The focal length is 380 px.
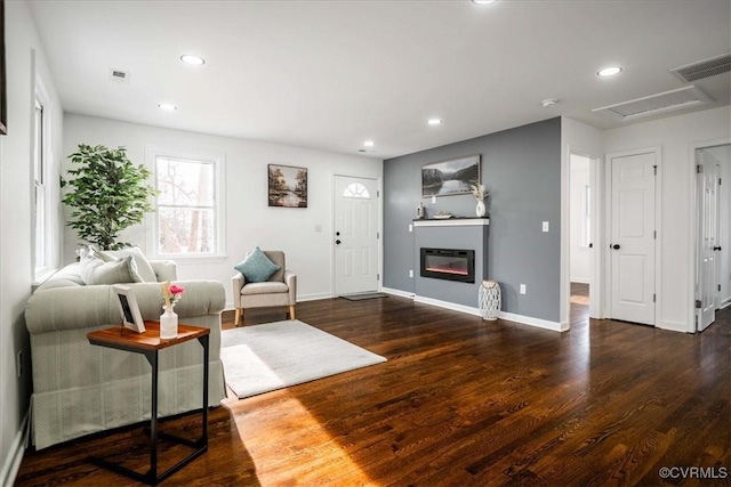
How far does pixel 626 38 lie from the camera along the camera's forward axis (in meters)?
2.61

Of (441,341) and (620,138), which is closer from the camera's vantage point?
(441,341)

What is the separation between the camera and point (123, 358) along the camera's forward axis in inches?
83.7

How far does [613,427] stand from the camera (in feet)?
7.18

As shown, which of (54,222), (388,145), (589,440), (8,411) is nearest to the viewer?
(8,411)

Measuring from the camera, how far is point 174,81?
340cm

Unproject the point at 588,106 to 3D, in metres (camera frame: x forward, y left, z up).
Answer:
(3.98, -2.33, 1.43)

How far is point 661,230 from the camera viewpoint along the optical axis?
4.46 metres

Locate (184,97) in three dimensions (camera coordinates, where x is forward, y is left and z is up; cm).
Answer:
(380, 180, 146)

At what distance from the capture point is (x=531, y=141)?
15.2ft

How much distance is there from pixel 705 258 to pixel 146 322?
5863 mm

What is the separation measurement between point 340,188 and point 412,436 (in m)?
4.92

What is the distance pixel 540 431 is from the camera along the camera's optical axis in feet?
7.00

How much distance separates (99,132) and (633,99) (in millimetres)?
5853

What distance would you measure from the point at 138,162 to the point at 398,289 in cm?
435

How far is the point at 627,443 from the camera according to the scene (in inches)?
79.6

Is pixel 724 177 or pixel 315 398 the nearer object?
pixel 315 398

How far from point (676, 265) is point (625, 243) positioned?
0.57 meters

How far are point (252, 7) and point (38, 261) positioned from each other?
2.67 m

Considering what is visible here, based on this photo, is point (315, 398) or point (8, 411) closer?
point (8, 411)

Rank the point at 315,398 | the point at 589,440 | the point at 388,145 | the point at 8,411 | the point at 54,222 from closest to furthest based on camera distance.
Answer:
the point at 8,411 < the point at 589,440 < the point at 315,398 < the point at 54,222 < the point at 388,145

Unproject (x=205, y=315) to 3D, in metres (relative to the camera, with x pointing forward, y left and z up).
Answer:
(2.37, 1.00, -0.45)

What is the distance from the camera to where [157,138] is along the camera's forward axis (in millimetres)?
4879
